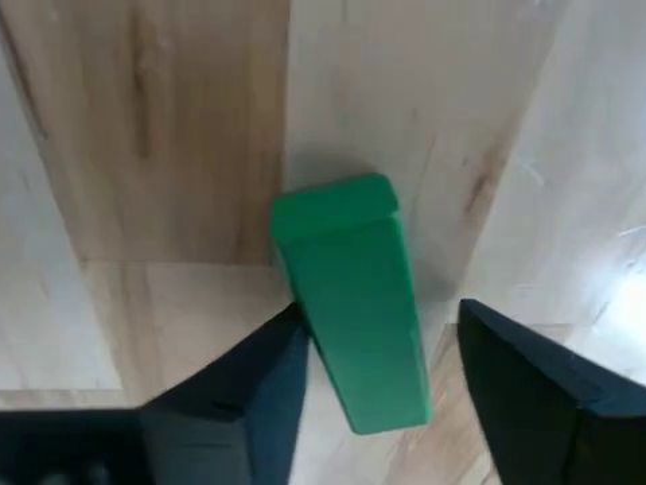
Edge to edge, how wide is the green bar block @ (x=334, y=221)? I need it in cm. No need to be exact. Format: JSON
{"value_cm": 2}
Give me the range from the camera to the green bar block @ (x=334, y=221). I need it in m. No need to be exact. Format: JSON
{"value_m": 0.08}
